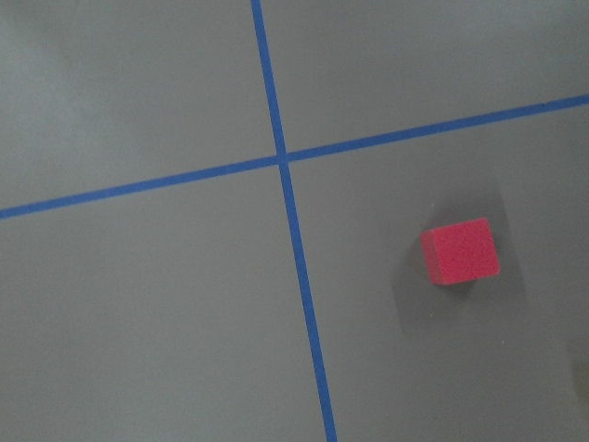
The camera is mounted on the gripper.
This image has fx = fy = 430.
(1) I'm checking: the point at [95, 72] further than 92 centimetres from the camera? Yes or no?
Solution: No.
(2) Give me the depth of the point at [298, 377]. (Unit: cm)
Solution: Approximately 42.4 centimetres.
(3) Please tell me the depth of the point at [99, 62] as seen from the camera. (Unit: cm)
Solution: 46.5 centimetres or so.
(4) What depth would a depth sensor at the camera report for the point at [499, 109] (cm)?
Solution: Looks like 43.1 centimetres.
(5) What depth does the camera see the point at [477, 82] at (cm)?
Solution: About 43.5 centimetres.
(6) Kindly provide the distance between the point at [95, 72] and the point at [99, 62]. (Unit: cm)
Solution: Roughly 1.1 centimetres.
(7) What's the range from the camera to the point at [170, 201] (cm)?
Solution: Close to 44.7 centimetres.
